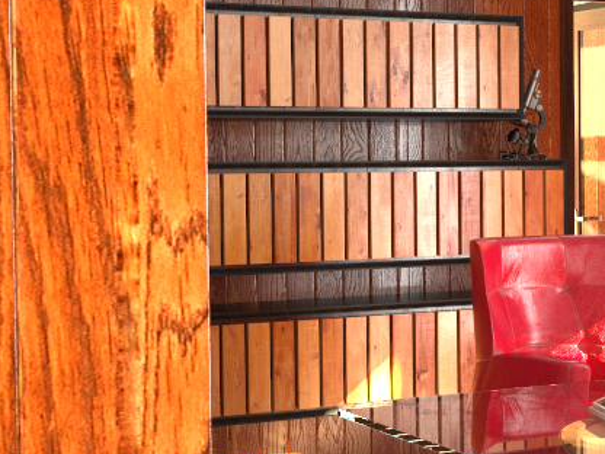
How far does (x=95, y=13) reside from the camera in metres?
0.97

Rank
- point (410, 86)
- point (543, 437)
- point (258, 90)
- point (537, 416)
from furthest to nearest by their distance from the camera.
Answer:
point (410, 86) → point (258, 90) → point (537, 416) → point (543, 437)

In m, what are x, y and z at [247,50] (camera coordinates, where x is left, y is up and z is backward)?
(0.19, 0.60, -4.39)

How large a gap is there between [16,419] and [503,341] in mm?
2919

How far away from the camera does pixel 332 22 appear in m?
4.52

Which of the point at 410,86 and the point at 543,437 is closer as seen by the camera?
the point at 543,437

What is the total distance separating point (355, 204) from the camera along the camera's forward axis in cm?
458

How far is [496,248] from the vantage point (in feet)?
12.9

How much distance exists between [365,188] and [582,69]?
1997 mm

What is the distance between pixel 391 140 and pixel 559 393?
2105 millimetres

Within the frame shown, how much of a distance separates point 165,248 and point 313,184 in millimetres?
3521

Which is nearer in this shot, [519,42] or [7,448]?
[7,448]

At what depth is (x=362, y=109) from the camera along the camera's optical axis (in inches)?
182

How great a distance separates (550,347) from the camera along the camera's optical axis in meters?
4.01

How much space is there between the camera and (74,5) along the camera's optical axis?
0.96 m

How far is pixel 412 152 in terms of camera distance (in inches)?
198

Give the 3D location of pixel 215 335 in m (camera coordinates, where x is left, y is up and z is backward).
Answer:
(0.29, -0.37, -4.37)

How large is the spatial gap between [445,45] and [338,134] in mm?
528

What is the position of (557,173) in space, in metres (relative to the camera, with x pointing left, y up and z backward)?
(-0.97, 0.20, -4.94)

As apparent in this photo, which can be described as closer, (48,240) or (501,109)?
(48,240)

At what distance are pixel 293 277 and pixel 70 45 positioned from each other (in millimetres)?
3897

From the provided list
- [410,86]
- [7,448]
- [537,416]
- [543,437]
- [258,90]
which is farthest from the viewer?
[410,86]

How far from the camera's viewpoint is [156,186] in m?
0.99
